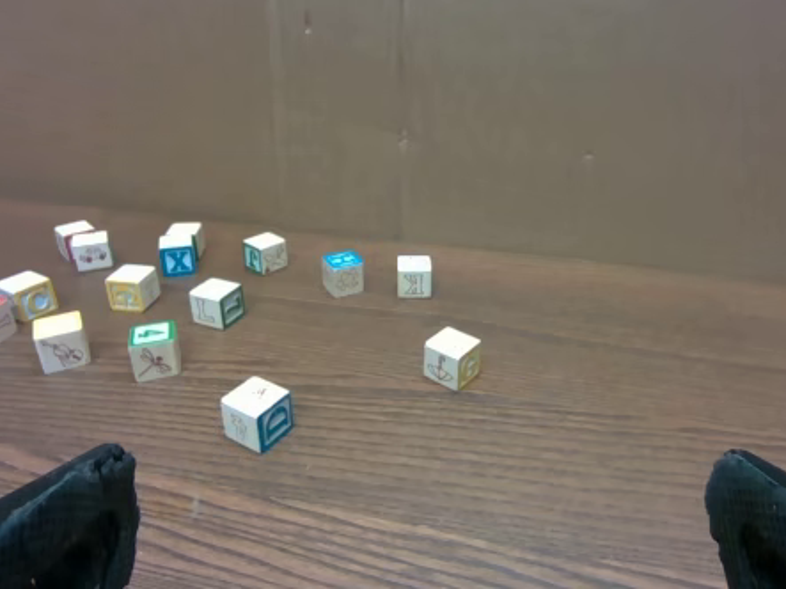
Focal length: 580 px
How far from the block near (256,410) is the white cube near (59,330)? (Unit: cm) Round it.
18 cm
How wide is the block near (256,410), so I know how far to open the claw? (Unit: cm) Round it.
4 cm
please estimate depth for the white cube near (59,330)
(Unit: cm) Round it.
41 cm
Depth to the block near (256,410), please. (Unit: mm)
341 mm
